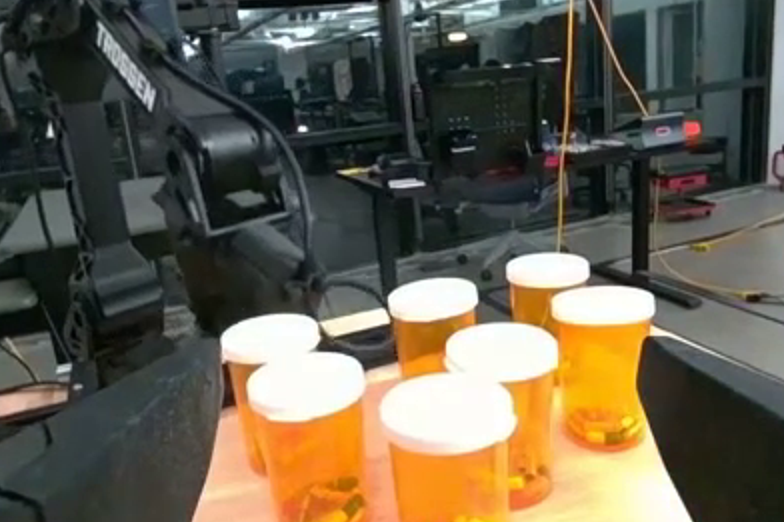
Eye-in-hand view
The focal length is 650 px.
The gap between the jaw tips and the white cap at x=449, y=415 is about 4.6 in.
